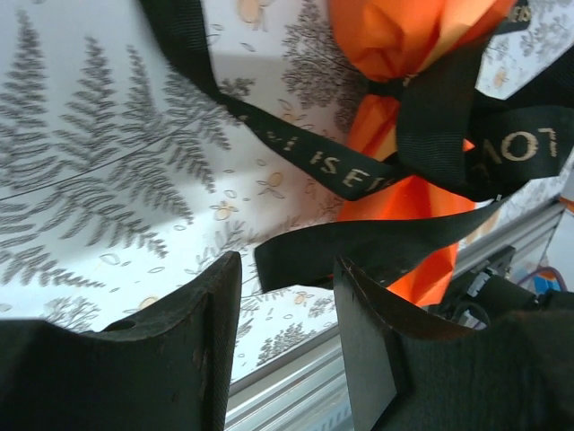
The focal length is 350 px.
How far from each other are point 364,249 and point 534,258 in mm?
640

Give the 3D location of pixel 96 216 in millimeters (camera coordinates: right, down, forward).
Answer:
(-75, 0, 139)

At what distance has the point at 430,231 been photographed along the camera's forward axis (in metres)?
0.145

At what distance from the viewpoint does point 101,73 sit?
121 millimetres

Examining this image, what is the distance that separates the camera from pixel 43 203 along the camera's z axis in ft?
0.412

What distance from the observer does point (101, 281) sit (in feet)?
0.496

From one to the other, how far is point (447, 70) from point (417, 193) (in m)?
0.063

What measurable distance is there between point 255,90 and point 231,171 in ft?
0.128

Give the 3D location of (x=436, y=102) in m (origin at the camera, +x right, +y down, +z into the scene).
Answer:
(0.056, -0.042, 0.129)

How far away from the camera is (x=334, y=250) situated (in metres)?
0.158

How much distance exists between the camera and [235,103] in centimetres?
15.2

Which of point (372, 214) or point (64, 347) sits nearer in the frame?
point (64, 347)

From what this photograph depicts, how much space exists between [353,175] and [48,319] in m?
0.139

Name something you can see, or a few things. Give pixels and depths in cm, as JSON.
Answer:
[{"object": "paper", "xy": [404, 35], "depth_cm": 13.6}, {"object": "ribbon", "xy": [334, 176], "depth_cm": 14.7}]

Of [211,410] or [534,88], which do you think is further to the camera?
[534,88]

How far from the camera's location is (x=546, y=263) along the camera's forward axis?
2.173 feet

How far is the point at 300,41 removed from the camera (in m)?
0.163

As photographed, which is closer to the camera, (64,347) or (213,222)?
(64,347)
